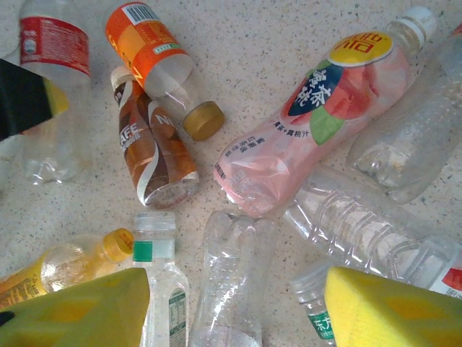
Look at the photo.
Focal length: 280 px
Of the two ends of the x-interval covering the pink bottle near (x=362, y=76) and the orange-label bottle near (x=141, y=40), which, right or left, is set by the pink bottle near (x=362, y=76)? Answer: right
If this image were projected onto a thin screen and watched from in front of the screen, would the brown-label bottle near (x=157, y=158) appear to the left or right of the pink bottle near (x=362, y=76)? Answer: left
